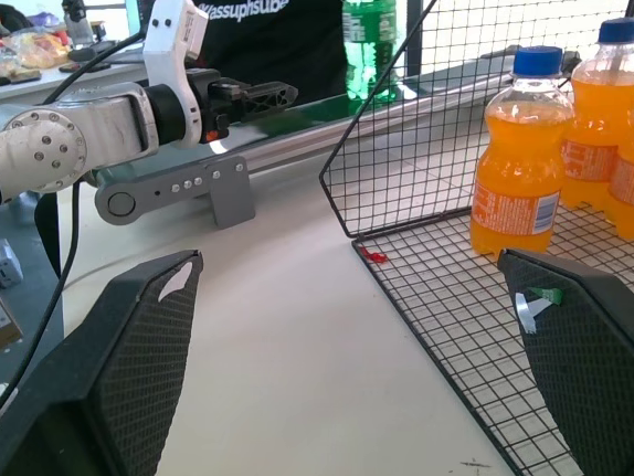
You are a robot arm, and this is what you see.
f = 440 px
**Estimate the distance that separates the point at <505, 213> and the point at <12, 147>. Use centimeters.**
Approx. 33.9 cm

**Estimate the distance that separates the point at <542, 240> and the point at <485, 261>. Use centimeters.**
Approx. 4.6 cm

**Estimate the distance that separates the point at <134, 447> and the point at <241, 84>. Use centimeters.**
Approx. 36.4 cm

**distance from camera to the point at <485, 261> (centimeters)?**
Approx. 35.4 cm

**Can you see whether the point at <134, 447> or the point at <12, 147> is farther from the camera?**
The point at <12, 147>

